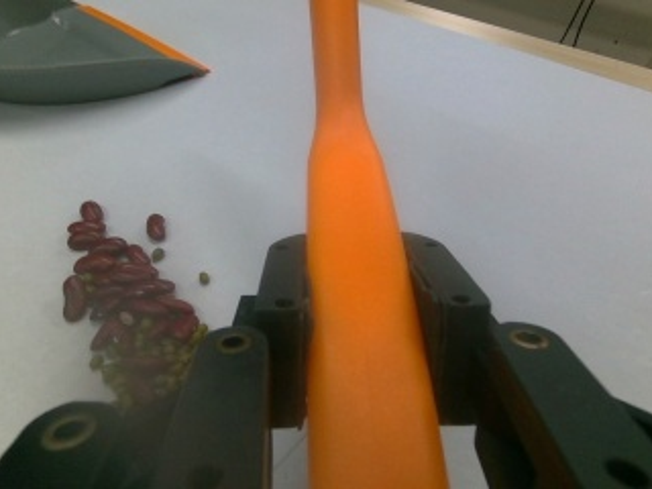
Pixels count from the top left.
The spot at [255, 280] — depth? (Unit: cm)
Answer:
The spot at [255, 280] appears at a camera distance of 17.9 centimeters.
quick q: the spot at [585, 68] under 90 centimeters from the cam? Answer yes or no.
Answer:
Yes
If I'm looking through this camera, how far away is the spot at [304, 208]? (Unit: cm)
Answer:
The spot at [304, 208] is at a depth of 21.2 centimeters.
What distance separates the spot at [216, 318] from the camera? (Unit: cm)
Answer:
The spot at [216, 318] is at a depth of 16.5 centimeters.
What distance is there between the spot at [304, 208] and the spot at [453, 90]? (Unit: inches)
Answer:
Straight-line distance, the spot at [304, 208] to the spot at [453, 90]: 6.3 inches.
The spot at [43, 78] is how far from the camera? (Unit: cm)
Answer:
Seen from the camera, the spot at [43, 78] lies at a depth of 24.8 centimeters.
